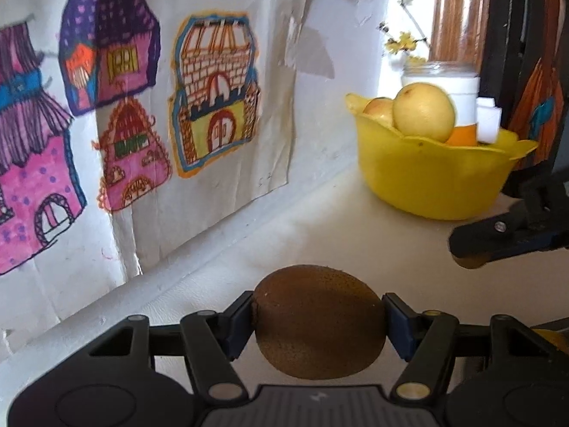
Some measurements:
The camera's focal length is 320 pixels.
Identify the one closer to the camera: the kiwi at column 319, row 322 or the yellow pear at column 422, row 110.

Looking at the kiwi at column 319, row 322 and the yellow pear at column 422, row 110, the camera sits closer to the kiwi.

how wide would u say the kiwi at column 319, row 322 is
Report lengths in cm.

The true width of the kiwi at column 319, row 322 is 5.4 centimetres.

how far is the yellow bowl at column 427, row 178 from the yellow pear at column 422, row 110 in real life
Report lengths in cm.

Measured point to point, the yellow pear at column 422, row 110 and the yellow bowl at column 427, row 178 are 6.6 centimetres apart.

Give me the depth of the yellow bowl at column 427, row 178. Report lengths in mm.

Seen from the camera, the yellow bowl at column 427, row 178 lies at a depth of 276 millimetres.

